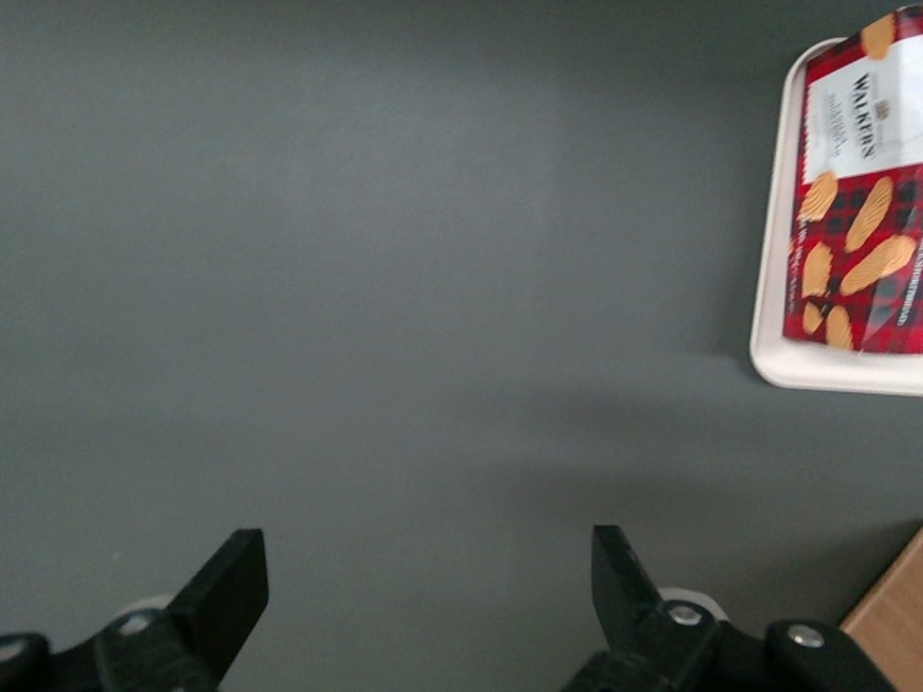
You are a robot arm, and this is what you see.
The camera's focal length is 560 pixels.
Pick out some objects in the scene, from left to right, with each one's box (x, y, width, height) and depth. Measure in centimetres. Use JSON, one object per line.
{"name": "white tray", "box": [750, 39, 173, 356], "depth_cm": 46.9}
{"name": "red snack bag", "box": [783, 6, 140, 347], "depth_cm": 38.5}

